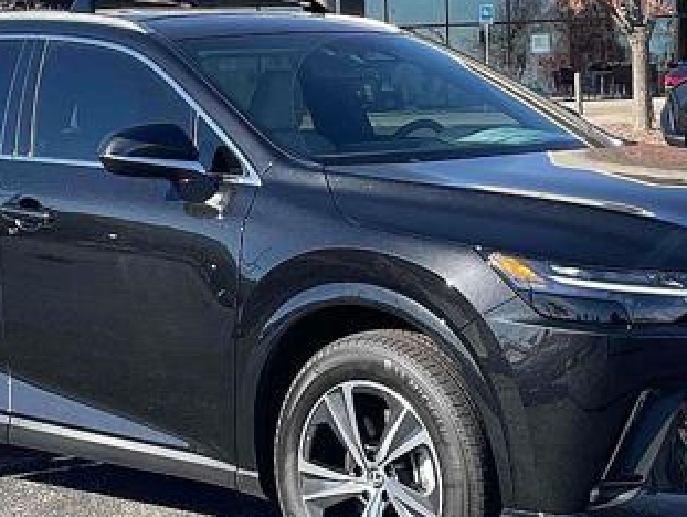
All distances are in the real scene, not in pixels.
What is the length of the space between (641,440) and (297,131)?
61.1 inches

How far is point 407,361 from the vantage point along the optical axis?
388 cm

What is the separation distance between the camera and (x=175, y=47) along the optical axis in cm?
474

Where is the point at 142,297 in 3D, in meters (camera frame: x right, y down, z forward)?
(-0.64, 0.12, 4.46)

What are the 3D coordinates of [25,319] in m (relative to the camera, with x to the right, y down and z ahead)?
(-1.08, 0.21, 4.79)

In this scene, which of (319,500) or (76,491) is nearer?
(319,500)

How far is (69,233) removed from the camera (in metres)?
4.63

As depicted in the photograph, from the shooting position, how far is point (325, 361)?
4069 millimetres

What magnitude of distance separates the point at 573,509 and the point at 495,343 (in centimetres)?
46

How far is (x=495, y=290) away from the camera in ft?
12.2

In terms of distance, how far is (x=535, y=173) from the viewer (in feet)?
14.0

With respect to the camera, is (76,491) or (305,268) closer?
(305,268)

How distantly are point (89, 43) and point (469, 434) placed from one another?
209 cm

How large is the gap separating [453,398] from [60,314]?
152 centimetres

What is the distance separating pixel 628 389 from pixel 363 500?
36.3 inches

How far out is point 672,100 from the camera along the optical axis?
16.6 m

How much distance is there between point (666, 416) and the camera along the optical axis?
362 centimetres

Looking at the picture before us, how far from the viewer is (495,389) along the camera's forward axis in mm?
3728

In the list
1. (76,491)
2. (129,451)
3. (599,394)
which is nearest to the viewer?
(599,394)

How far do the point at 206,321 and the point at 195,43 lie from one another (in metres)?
1.06

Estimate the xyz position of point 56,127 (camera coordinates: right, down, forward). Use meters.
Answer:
(-1.00, -0.46, 4.88)

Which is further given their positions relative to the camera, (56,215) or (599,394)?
(56,215)

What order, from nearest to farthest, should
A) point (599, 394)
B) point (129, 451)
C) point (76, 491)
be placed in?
1. point (599, 394)
2. point (129, 451)
3. point (76, 491)
